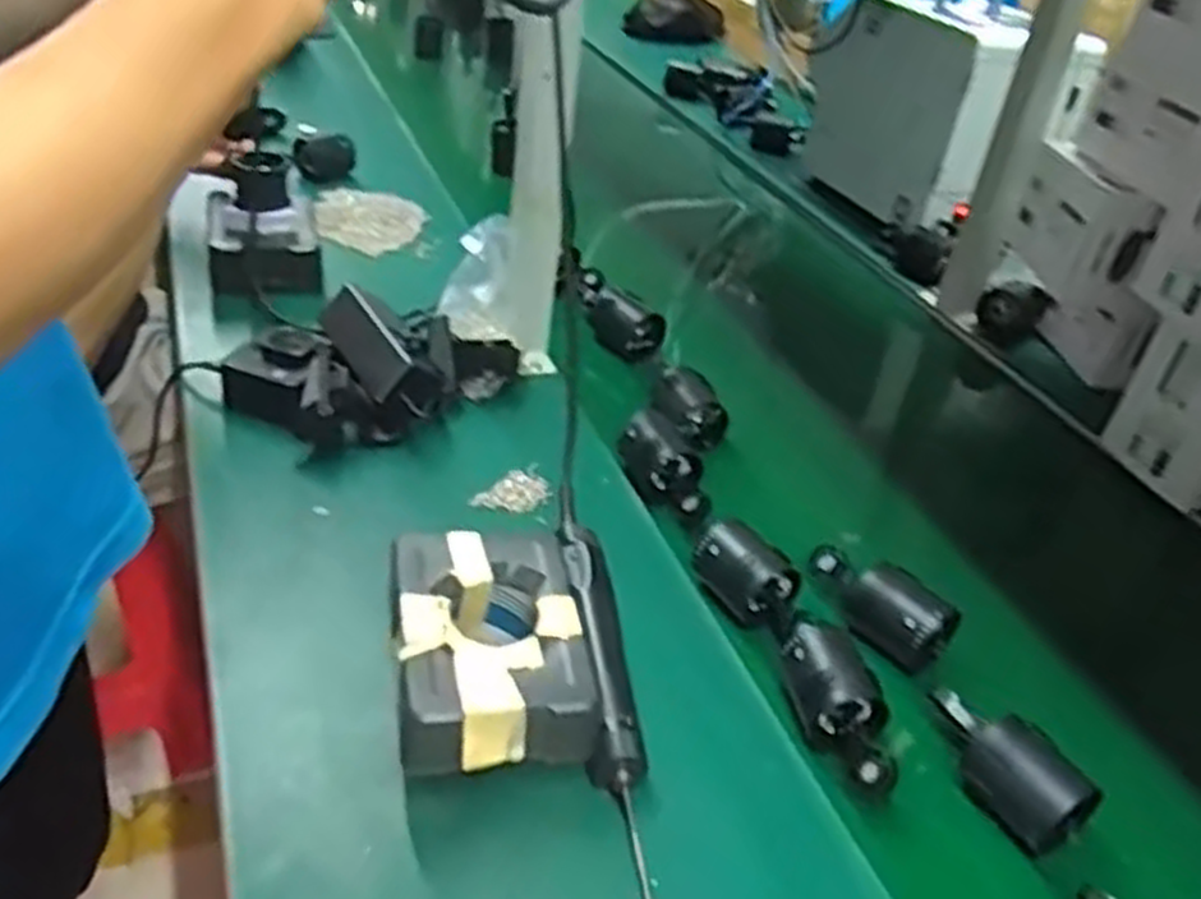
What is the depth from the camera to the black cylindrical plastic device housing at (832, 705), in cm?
66.2
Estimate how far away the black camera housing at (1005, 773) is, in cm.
64.5
